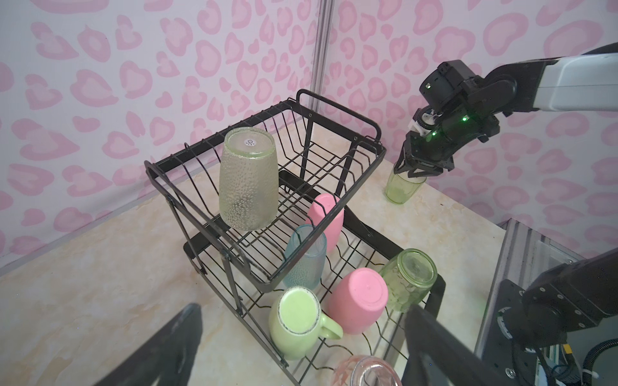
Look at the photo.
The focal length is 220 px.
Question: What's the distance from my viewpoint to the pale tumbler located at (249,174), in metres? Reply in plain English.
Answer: The depth is 0.225m.

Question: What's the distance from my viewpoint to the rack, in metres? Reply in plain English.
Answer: The depth is 0.198m.

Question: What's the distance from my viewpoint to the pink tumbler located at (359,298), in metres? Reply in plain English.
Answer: The depth is 0.305m.

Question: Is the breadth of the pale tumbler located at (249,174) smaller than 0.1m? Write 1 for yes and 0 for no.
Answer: 1

